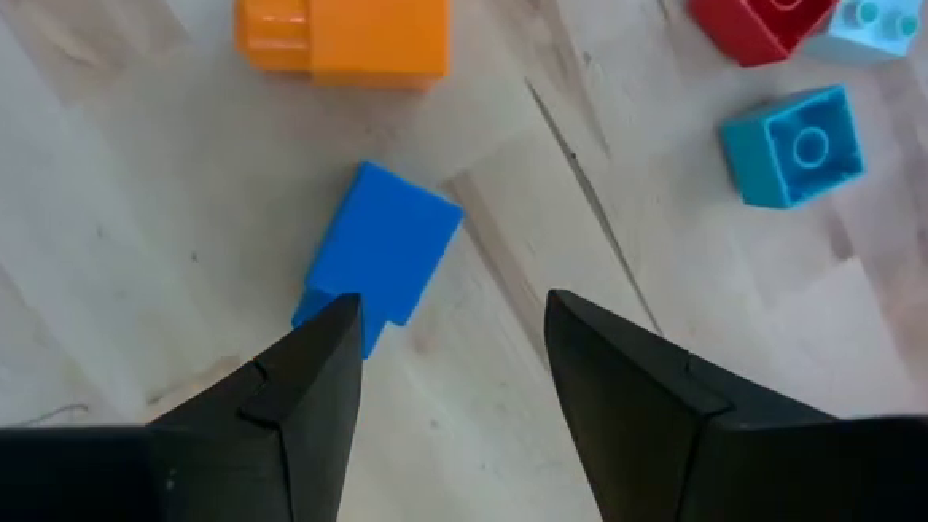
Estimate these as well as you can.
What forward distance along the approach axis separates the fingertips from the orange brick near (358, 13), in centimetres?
The forward offset of the orange brick near (358, 13) from the gripper's fingertips along the approach axis is 5.3 cm.
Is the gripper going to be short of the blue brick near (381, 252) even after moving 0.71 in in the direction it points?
yes
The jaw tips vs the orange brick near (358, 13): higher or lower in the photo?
In the photo, the jaw tips appear lower than the orange brick near (358, 13).
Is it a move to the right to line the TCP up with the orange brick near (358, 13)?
no
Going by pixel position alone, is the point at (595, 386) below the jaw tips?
Yes.
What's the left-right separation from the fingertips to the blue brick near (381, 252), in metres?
Measured left/right from the fingertips, the blue brick near (381, 252) sits 0.021 m to the left.
